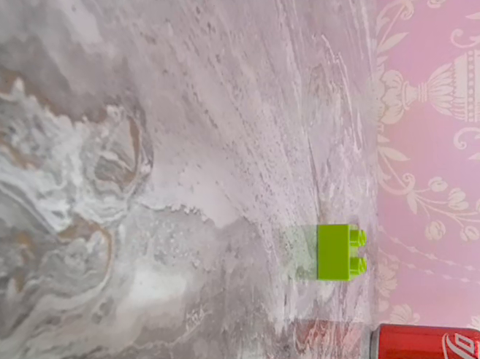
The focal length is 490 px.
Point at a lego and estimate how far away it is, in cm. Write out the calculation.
Position in the image: (340, 237)
Edges: (341, 224), (341, 280)
Apparent size = 280 - 224 = 56 px
Actual size ~ 3.1 cm
Distance from the camera = focal length * actual size / apparent size = 490 * 3.1 / 56 = 27.1 cm
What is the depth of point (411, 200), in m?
0.64
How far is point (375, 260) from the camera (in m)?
0.58
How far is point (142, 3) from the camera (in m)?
0.12
